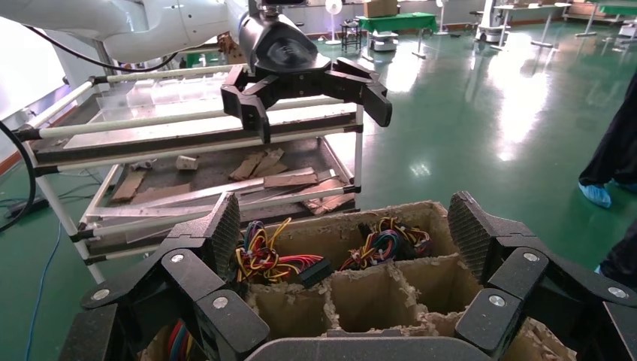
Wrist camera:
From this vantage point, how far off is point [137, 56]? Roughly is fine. 532 millimetres.
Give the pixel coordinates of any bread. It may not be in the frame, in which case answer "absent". absent
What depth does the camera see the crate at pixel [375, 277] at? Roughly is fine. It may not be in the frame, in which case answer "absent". 413 millimetres.
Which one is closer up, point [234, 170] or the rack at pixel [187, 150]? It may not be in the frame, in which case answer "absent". The rack at pixel [187, 150].
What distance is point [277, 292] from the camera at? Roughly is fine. 390 millimetres.
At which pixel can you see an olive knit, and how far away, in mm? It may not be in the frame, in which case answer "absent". absent
